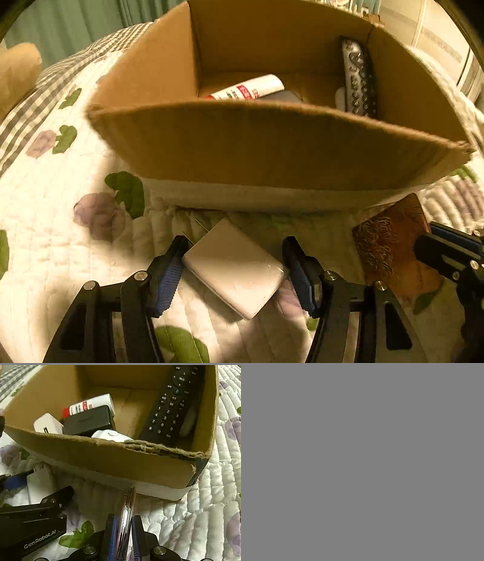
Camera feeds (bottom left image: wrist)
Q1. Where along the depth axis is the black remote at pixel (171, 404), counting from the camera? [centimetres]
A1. It's 17.6 centimetres away.

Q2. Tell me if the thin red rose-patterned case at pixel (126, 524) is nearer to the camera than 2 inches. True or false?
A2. False

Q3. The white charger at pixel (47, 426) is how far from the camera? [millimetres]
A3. It's roughly 186 millimetres from the lens.

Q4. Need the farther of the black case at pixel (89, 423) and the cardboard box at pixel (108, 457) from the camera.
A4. The black case, I'd say.

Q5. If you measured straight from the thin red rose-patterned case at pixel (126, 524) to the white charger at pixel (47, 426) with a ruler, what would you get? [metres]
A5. They're about 0.156 metres apart.

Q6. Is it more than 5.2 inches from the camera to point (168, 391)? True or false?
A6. True

